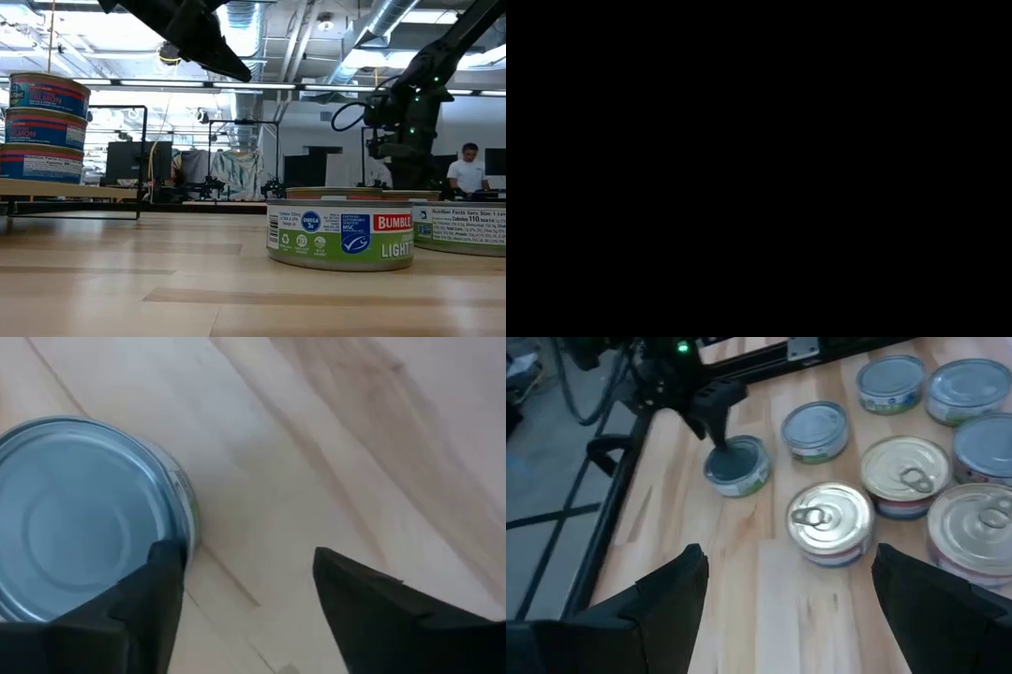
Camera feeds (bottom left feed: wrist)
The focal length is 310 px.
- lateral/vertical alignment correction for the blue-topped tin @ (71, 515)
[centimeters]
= left 6.4 and up 1.6
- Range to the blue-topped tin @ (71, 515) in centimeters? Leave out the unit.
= 10.7
